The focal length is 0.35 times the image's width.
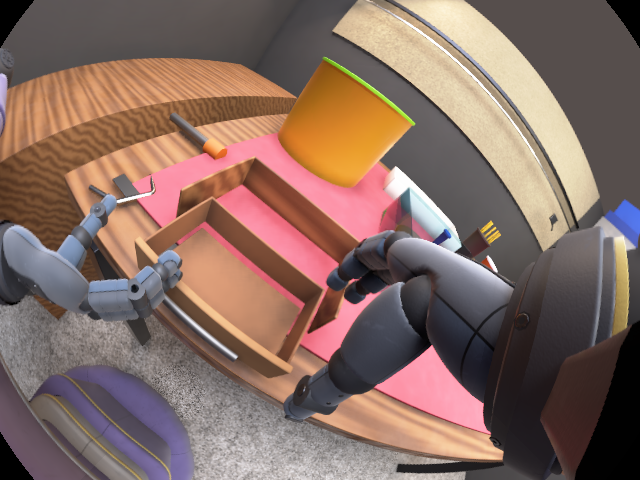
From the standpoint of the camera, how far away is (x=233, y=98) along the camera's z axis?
0.754 metres

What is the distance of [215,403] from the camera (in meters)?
0.669

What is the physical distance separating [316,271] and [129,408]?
0.720 metres

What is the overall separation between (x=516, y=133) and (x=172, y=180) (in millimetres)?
2033

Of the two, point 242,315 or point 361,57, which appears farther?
point 361,57

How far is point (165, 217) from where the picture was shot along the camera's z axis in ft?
0.857

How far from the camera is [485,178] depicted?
4.633ft

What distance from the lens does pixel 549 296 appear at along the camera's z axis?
24 mm

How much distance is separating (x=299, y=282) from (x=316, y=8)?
2.065m

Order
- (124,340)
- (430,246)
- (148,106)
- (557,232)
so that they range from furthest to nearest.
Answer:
(557,232) > (124,340) > (148,106) > (430,246)

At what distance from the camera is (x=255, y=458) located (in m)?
0.582

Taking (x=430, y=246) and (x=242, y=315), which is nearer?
(x=430, y=246)

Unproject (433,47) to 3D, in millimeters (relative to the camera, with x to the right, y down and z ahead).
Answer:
(803, -1361, 1029)

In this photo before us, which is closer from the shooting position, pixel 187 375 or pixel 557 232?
pixel 187 375

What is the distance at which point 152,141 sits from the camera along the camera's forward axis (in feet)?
1.084

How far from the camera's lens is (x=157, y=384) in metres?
0.579

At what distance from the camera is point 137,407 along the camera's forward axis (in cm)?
37.6

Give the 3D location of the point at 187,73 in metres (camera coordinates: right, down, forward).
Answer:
(-0.582, -0.732, 0.674)

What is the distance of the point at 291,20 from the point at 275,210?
195.8 centimetres

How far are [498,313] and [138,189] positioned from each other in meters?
0.390

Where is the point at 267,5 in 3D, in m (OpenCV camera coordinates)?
(-0.378, -1.689, 0.951)

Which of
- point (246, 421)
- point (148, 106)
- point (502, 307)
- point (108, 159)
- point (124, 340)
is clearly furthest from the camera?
point (246, 421)

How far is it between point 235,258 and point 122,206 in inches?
7.58
